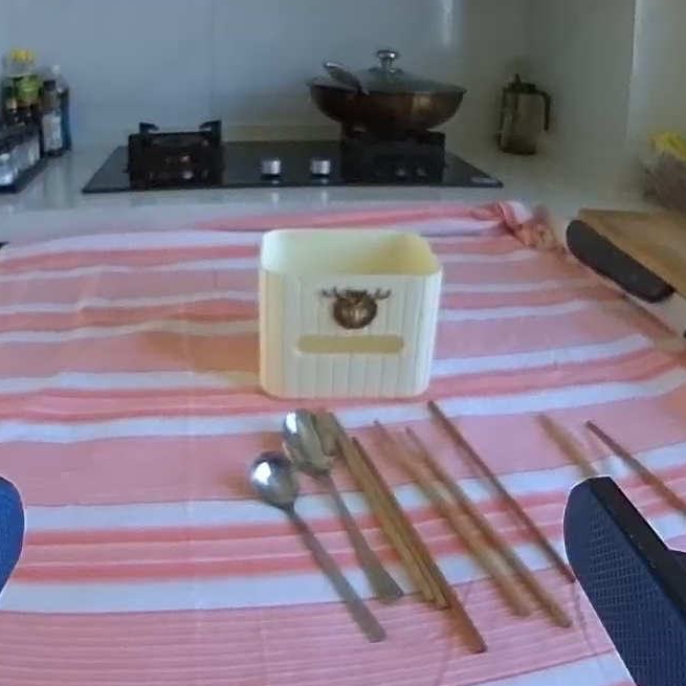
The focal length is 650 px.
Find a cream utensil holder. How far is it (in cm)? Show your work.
Location: (350, 301)
Endpoints: (260, 314), (437, 314)
Apparent size = 437 - 260 = 177 px
True size ~ 15.6 cm
Distance from the camera = focal length * true size / apparent size = 650 * 15.6 / 177 = 57.3 cm
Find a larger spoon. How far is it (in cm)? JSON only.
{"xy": [269, 476], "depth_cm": 46.5}
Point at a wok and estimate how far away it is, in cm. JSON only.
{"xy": [385, 103], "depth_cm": 113.7}
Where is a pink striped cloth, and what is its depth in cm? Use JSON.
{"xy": [164, 675], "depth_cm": 31.6}
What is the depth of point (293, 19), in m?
1.433
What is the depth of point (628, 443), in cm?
51.8
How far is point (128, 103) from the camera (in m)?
1.465
